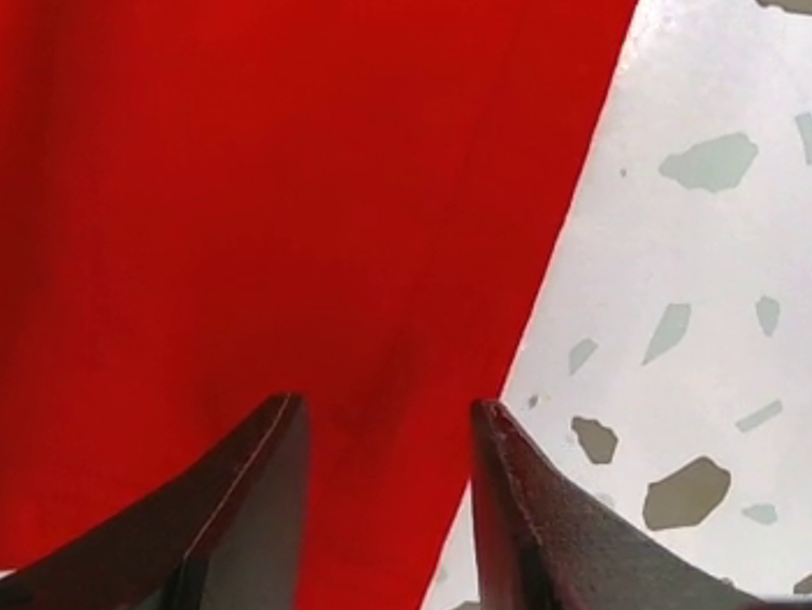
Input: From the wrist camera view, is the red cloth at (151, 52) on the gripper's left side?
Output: yes
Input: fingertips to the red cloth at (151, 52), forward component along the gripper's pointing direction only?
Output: 5.6 centimeters
